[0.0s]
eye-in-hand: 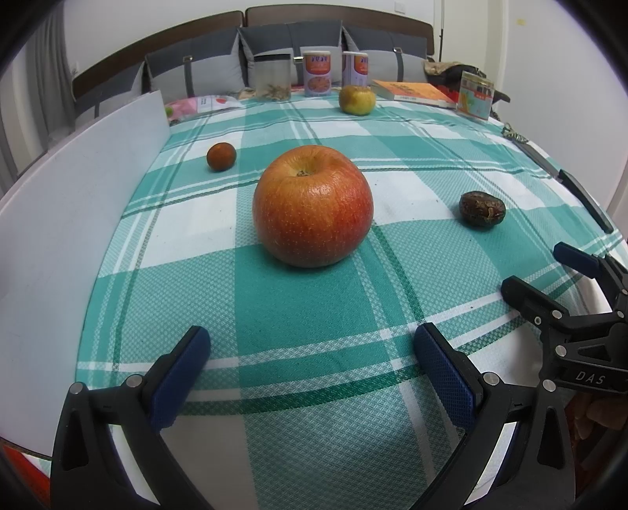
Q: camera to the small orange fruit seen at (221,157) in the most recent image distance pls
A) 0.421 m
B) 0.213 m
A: B)
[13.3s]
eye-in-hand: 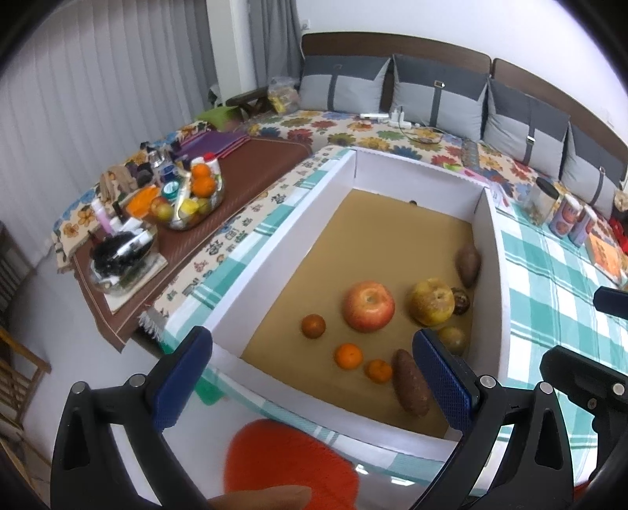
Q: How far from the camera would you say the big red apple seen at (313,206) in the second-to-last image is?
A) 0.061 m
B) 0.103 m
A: B)
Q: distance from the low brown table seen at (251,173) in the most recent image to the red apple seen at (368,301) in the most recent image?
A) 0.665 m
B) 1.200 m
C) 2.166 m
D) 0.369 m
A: A)
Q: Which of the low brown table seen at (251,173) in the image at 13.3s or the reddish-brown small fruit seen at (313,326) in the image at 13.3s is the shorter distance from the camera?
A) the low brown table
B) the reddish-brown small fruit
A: B)
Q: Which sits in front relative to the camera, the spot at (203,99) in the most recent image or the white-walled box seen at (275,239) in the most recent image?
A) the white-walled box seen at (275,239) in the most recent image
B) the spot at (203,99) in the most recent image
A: A)
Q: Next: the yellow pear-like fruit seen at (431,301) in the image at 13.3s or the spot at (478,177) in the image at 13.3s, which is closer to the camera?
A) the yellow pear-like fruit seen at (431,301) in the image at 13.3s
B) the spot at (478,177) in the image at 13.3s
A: A)
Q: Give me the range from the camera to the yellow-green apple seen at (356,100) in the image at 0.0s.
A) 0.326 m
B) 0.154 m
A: A)
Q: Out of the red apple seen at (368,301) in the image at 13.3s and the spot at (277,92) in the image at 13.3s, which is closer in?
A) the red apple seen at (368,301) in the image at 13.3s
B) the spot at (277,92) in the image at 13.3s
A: A)
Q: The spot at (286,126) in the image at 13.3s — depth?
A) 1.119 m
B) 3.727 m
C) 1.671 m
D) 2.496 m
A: A)
